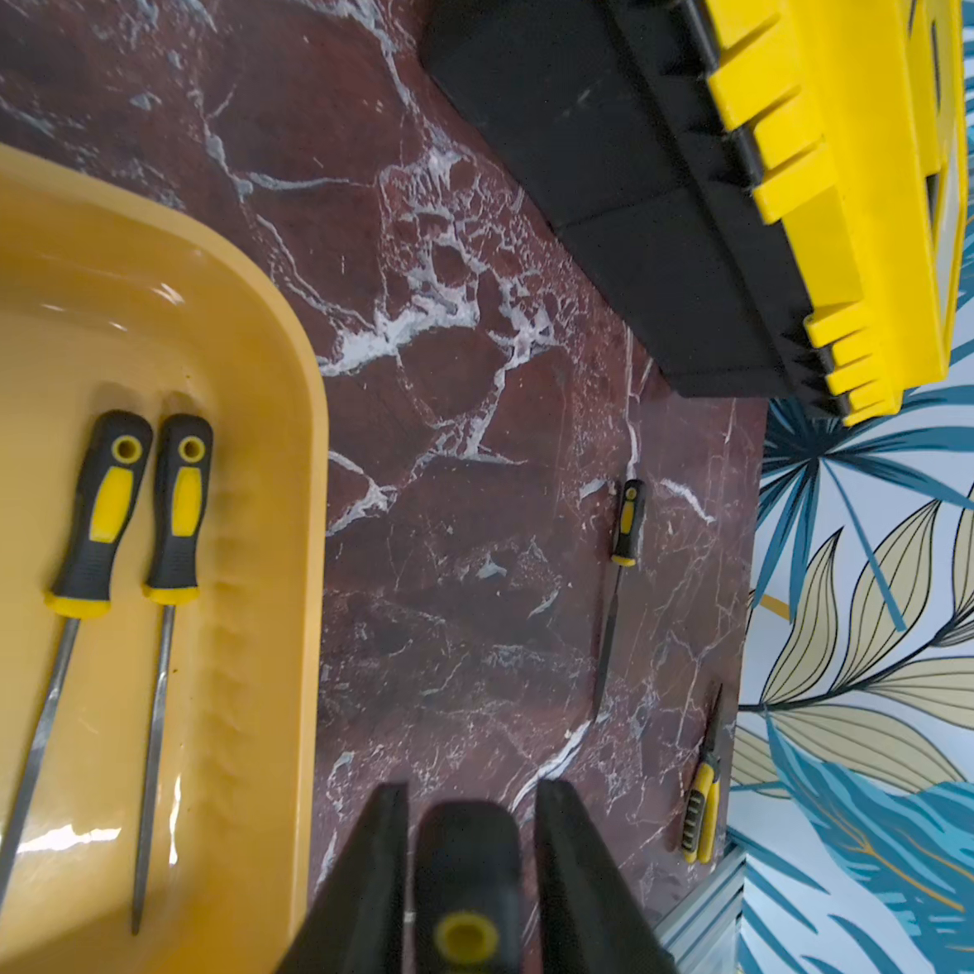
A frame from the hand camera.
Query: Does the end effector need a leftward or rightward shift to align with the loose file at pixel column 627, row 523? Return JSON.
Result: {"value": "right"}
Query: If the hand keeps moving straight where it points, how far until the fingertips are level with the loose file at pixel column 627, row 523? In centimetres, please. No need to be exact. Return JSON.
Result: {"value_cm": 30}
